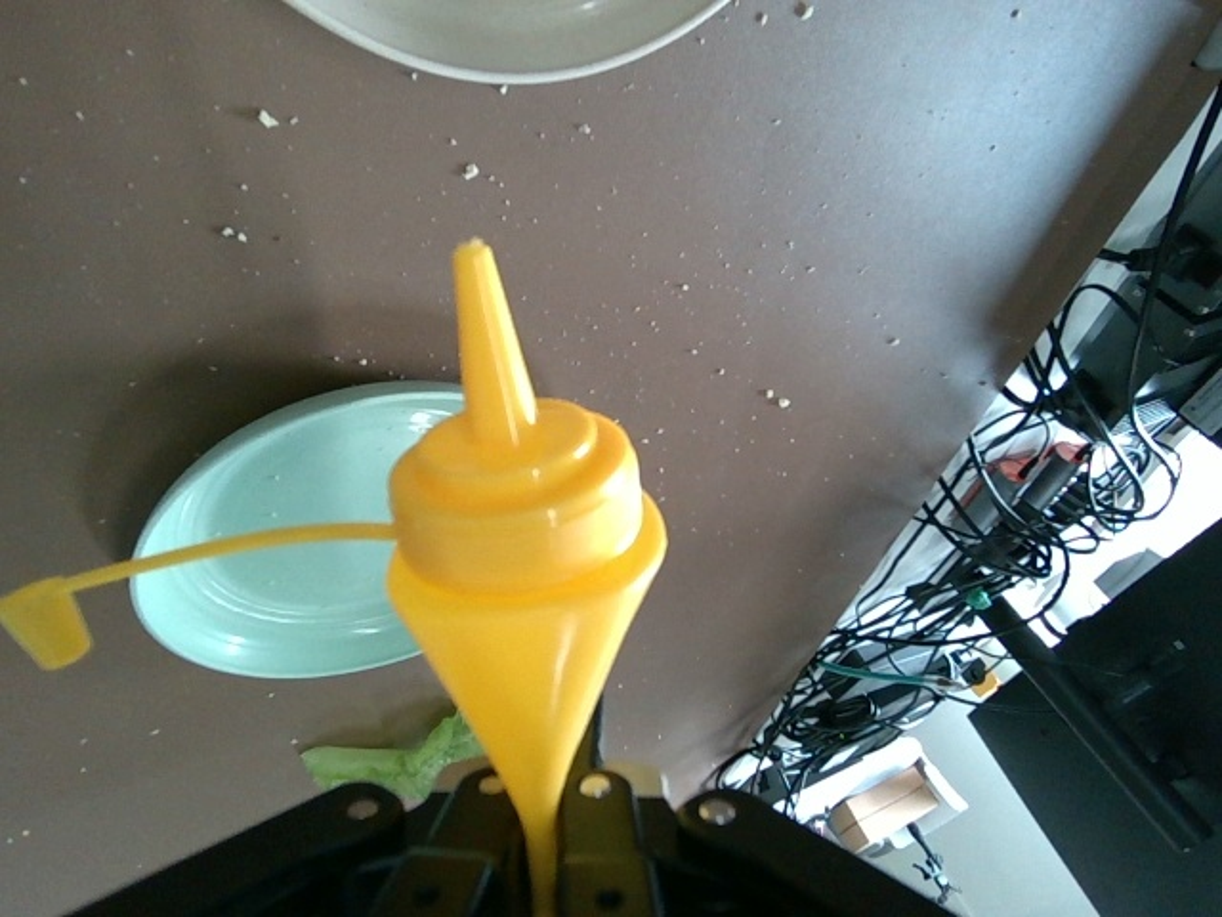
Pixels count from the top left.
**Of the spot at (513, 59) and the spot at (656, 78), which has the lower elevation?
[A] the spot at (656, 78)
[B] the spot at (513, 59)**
A

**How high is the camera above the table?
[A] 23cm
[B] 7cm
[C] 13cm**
A

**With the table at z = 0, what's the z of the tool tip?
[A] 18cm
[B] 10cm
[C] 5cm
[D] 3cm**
A

